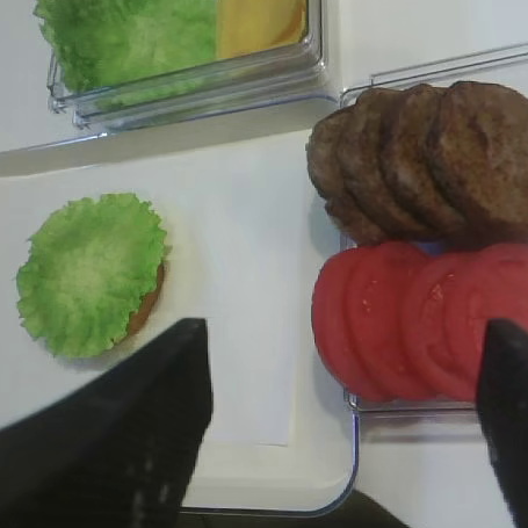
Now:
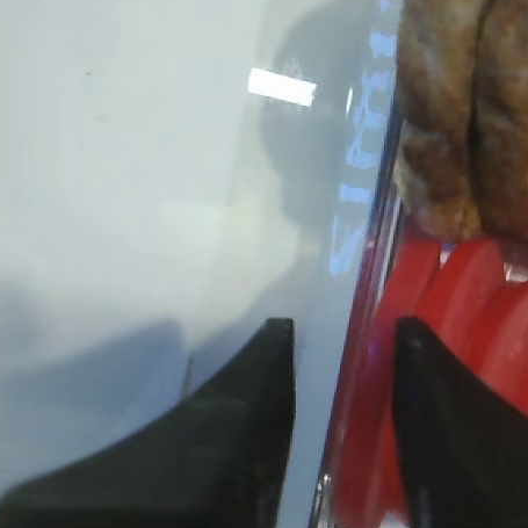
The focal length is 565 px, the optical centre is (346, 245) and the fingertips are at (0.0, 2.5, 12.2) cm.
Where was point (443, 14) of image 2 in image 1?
[316, 155]
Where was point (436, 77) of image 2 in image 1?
[320, 177]
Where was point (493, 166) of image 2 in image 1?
[362, 202]
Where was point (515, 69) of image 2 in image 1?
[348, 162]
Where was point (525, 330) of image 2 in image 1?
[437, 283]
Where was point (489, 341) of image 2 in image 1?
[408, 289]
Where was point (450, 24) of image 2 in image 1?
[318, 158]
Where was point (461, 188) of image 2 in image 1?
[355, 216]
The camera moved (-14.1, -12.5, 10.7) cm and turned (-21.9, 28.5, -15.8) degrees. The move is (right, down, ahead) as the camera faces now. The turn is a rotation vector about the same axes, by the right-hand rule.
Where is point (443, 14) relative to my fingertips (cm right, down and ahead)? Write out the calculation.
Match in image 1: (316, 155)
Lens distortion: small
With the camera's turn undone = (316, 155) rotated by (21.9, -28.5, 15.8) degrees = (41, -191)
Disparity in x = 41 − 443 = -402 px
Pixels from centre = 41 − 346 = -305 px
Depth = (focal length × move right − pixels from centre × move ahead) ÷ disparity = (565 × (-14.1) − (-305) × 10.7) ÷ (-402) = (-7966.5 − (-3263.5)) ÷ (-402) = -4703 ÷ (-402) = 11.7 cm
Right of the camera = (x − centre x) × depth ÷ focal length = (443 − 346) × 11.7 ÷ 565 = 2.0 cm
Down from the camera = (y − centre y) × depth ÷ focal length = (14 − 245) × 11.7 ÷ 565 = -4.8 cm
From the fingertips = (right, down, depth) − fingertips = (2.0, -4.8, 11.7) − (0.0, 2.5, 12.2) = (2.0, -7.3, -0.5) cm
Between the fingers? no
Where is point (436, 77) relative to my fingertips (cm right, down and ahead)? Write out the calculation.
Match in image 1: (320, 177)
Lens distortion: small
With the camera's turn undone = (320, 177) rotated by (21.9, -28.5, 15.8) degrees = (41, -156)
Disparity in x = 41 − 436 = -395 px
Pixels from centre = 41 − 346 = -305 px
Depth = (focal length × move right − pixels from centre × move ahead) ÷ disparity = (565 × (-14.1) − (-305) × 10.7) ÷ (-395) = (-7966.5 − (-3263.5)) ÷ (-395) = -4703 ÷ (-395) = 11.9 cm
Right of the camera = (x − centre x) × depth ÷ focal length = (436 − 346) × 11.9 ÷ 565 = 1.9 cm
Down from the camera = (y − centre y) × depth ÷ focal length = (77 − 245) × 11.9 ÷ 565 = -3.5 cm
From the fingertips = (right, down, depth) − fingertips = (1.9, -3.5, 11.9) − (0.0, 2.5, 12.2) = (1.9, -6.0, -0.3) cm
Between the fingers? no
